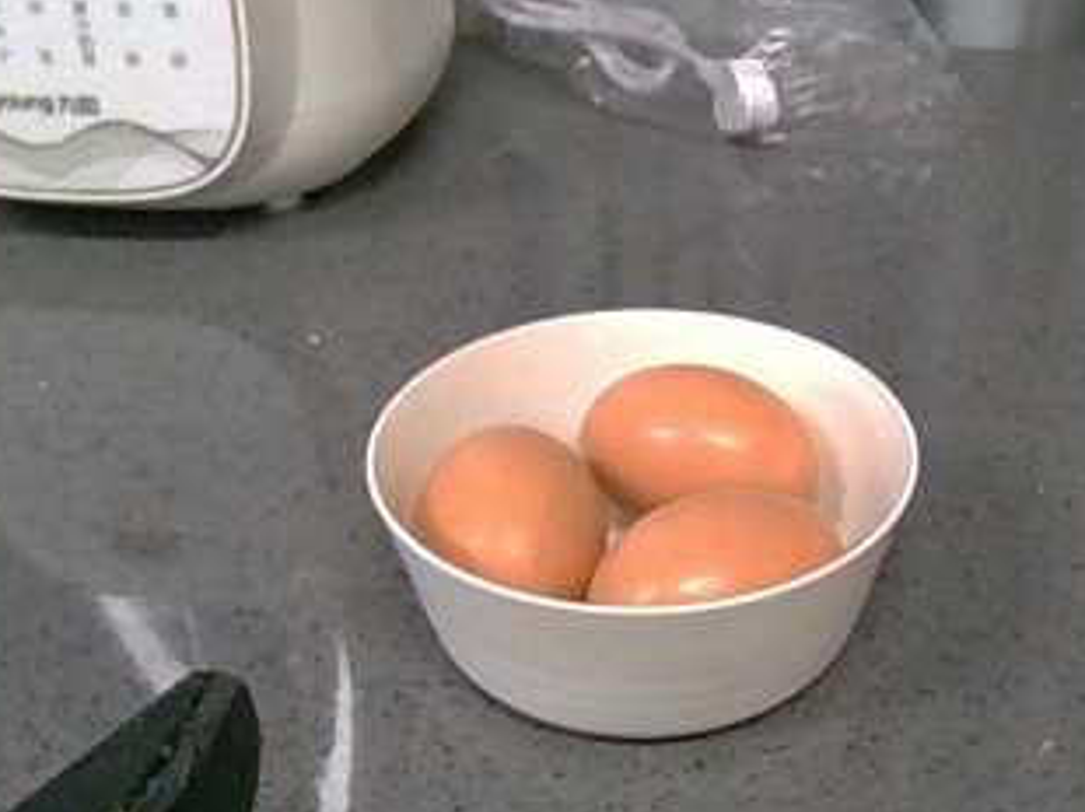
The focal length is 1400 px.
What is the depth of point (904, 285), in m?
0.48
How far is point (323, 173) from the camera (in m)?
0.51
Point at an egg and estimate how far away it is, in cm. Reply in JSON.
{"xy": [512, 512], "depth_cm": 29.1}
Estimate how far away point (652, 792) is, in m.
0.28
